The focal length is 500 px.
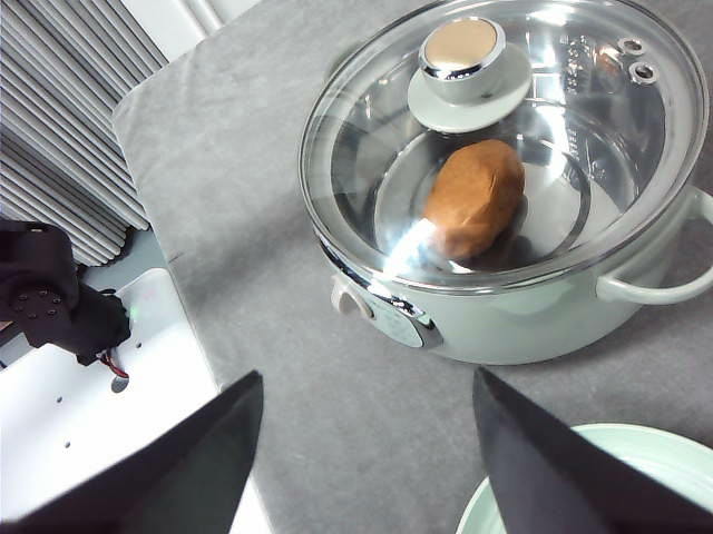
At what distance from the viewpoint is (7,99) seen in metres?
1.248

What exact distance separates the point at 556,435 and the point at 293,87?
58.1 centimetres

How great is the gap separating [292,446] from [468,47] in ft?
1.011

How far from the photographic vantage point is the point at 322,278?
46.0cm

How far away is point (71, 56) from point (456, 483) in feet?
4.542

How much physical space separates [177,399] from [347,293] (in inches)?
8.75

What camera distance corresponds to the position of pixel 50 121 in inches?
52.65

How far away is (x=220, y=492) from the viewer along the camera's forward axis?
9.6cm

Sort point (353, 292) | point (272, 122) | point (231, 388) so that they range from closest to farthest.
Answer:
point (231, 388) < point (353, 292) < point (272, 122)

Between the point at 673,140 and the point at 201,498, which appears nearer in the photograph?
the point at 201,498

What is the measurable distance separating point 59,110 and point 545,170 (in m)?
1.370

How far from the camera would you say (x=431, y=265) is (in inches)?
14.03

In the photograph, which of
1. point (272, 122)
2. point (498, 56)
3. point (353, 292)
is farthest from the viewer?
point (272, 122)

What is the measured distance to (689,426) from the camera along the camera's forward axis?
12.54 inches

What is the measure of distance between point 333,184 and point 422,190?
0.101m

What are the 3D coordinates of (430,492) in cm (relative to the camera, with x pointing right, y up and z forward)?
(4.4, -15.6, 34.8)

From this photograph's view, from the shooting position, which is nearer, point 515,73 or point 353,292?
point 515,73

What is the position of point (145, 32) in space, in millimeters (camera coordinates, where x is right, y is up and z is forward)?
(-569, 601, 1306)

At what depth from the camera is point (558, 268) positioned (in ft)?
0.821

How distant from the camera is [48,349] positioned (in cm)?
52.8

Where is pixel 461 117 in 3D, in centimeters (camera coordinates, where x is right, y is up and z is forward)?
(5.2, 8.1, 27.5)

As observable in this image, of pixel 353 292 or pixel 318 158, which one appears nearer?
pixel 353 292

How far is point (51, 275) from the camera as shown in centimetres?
41.3
